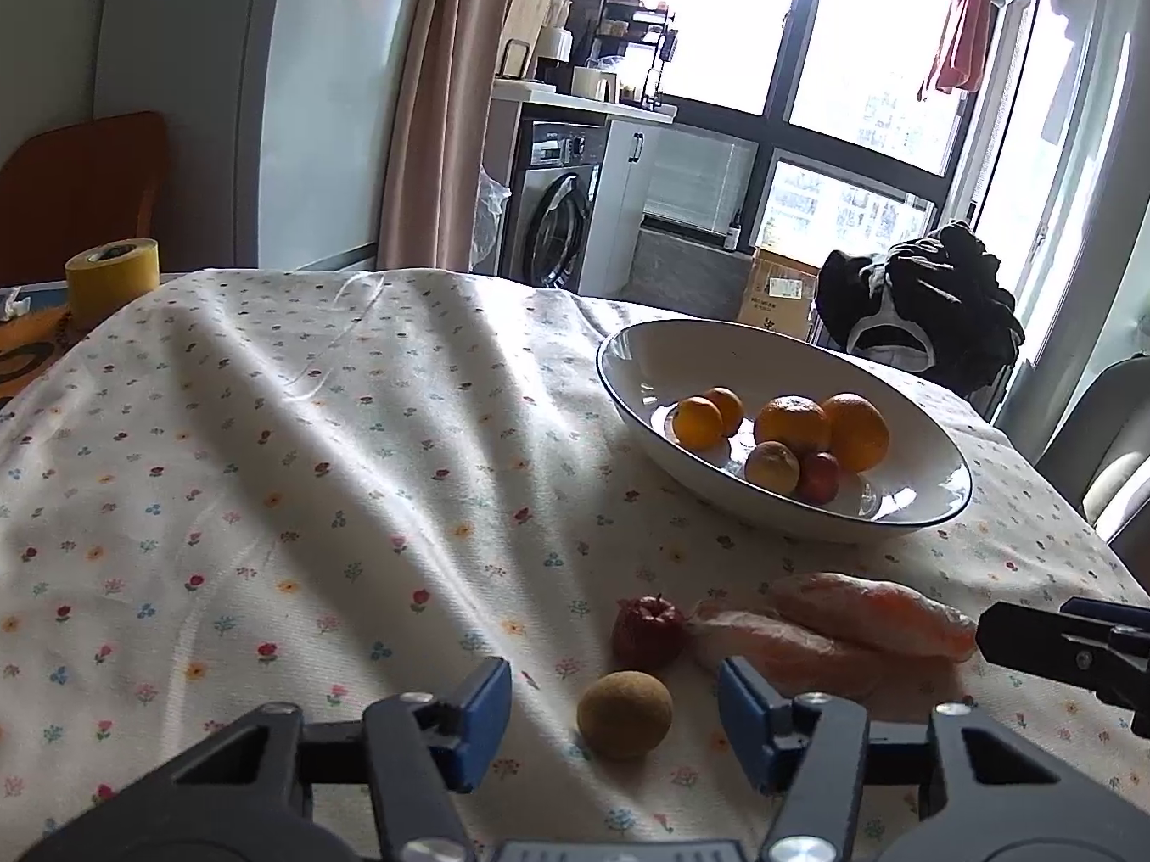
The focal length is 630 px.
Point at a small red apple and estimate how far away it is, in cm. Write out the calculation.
Pixel: (647, 633)
Edge pixels: (613, 629), (686, 639)
Apparent size = √((686 − 613)² + (639 − 629)²) = 74 px
Real size ≈ 2.4 cm
Depth = focal length × real size / apparent size = 630 × 2.4 / 74 = 20.4 cm
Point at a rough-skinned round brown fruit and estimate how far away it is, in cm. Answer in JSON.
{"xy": [626, 713], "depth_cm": 16.9}
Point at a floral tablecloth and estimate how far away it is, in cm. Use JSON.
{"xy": [244, 506], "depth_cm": 22.4}
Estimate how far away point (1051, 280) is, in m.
1.107
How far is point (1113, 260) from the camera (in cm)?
88.6
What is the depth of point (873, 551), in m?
0.286
